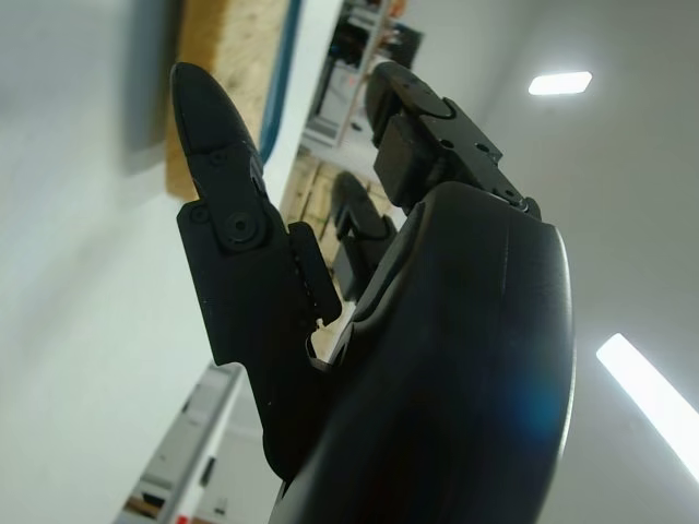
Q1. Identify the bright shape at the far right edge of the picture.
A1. It is a long, glowing ceiling light.

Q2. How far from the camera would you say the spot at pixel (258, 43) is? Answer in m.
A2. Around 0.172 metres

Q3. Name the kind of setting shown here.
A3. An indoor room like a workshop or lab.

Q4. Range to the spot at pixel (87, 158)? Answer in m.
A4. Around 0.142 metres

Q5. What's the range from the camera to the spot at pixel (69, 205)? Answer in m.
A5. Around 0.143 metres

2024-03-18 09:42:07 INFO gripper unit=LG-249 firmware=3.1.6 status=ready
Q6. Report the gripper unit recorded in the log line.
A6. The gripper unit recorded is LG-249.

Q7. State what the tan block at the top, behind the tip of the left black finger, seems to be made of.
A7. It looks like it is made of wood, though it is blurry.

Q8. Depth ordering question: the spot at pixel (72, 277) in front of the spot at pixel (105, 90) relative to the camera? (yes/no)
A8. No

